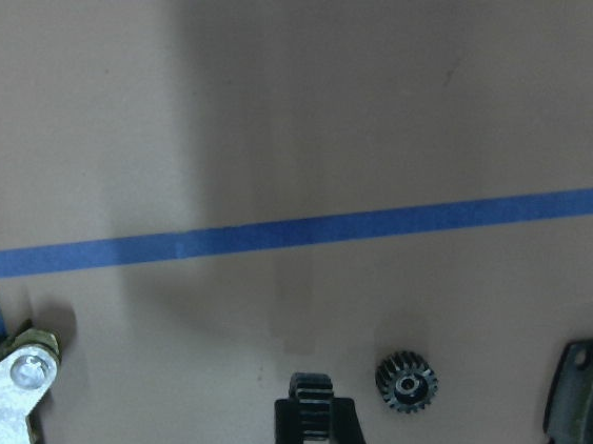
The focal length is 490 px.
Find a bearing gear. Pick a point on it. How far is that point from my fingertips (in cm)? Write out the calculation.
Where the fingertips would meet: at (313, 429), depth ~ 16.0 cm
Bearing gear: at (407, 383), depth ~ 18.9 cm
Ahead = object depth - fingertip depth = 18.9 - 16.0 = 2.9 cm
Right of the fingertips ~ 3.8 cm
Down from the fingertips ~ -0.8 cm
Straight-line distance = sqrt(ahead**2 + right**2 + down**2) = sqrt(2.9**2 + 3.8**2 + (-0.8)**2) = 4.8 cm
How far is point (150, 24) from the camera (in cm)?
15.6
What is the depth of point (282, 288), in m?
0.18
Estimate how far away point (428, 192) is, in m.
0.18
